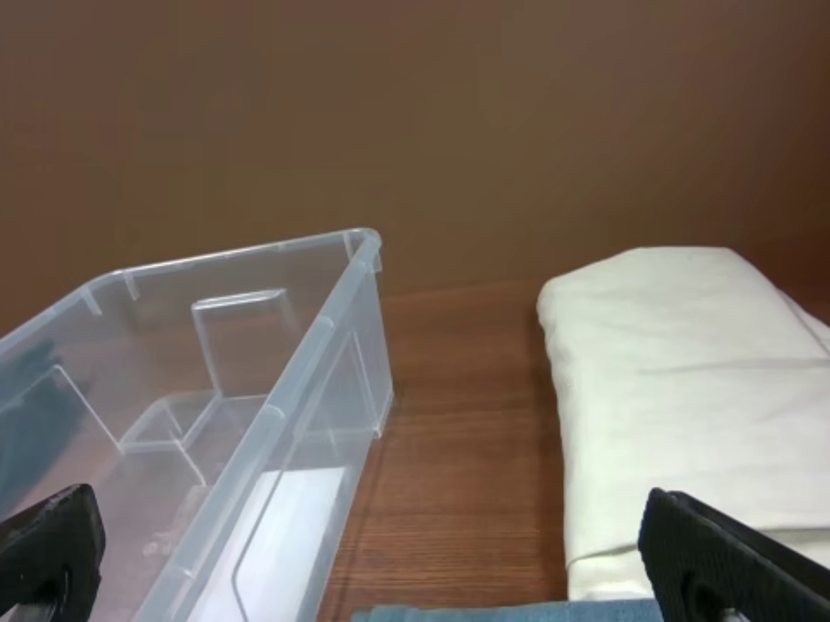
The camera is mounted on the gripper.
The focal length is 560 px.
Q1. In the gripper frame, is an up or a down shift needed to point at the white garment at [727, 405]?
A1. down

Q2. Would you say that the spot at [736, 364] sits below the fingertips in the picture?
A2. no

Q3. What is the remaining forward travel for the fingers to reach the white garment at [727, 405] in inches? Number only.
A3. 7.3

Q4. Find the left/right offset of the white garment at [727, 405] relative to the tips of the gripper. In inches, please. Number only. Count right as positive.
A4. 7.3

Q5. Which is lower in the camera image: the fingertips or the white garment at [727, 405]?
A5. the fingertips

